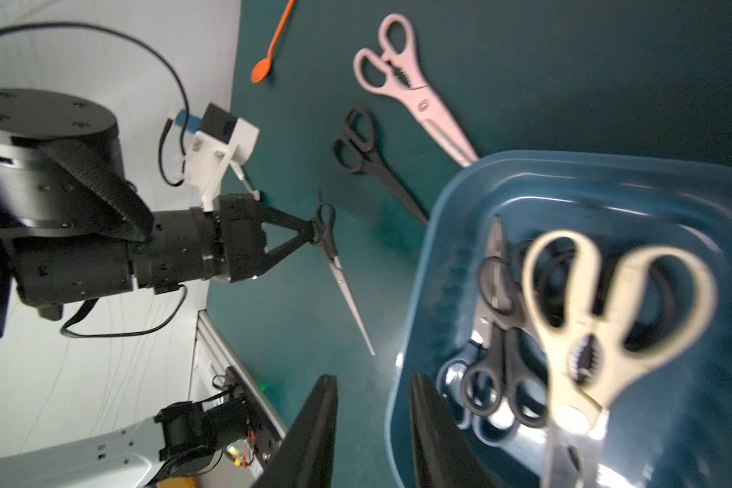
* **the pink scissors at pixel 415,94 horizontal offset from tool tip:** right 5.2 centimeters
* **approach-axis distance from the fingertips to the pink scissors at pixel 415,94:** 24.2 centimeters
